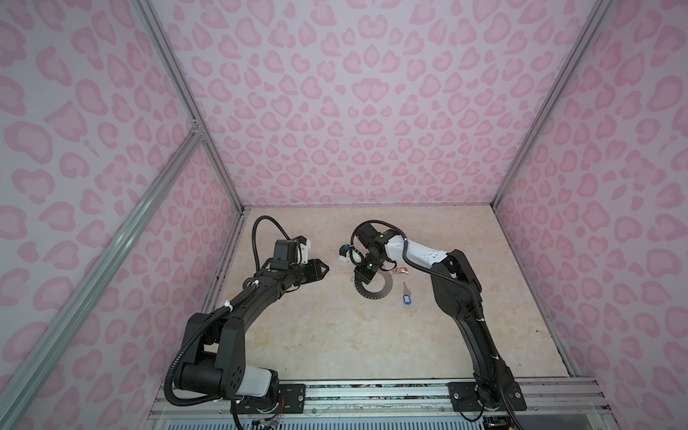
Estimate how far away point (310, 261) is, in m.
0.807
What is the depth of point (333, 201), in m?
1.243
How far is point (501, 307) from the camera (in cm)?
91.6
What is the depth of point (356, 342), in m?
0.852
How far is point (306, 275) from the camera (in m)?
0.787
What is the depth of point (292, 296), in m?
0.942
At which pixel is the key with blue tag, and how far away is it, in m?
(407, 300), 0.926 m
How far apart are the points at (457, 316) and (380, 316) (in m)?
0.339
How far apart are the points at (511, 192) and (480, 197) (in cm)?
12.3
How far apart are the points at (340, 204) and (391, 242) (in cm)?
56.8
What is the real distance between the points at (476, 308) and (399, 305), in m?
0.346
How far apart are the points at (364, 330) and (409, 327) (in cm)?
14.6
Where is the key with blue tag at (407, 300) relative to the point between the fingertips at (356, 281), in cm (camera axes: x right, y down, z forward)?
17.5, 5.7, -5.1
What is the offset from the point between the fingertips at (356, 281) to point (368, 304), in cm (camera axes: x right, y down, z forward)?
4.1, 7.3, -4.6
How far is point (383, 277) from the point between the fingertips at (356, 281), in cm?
10.3
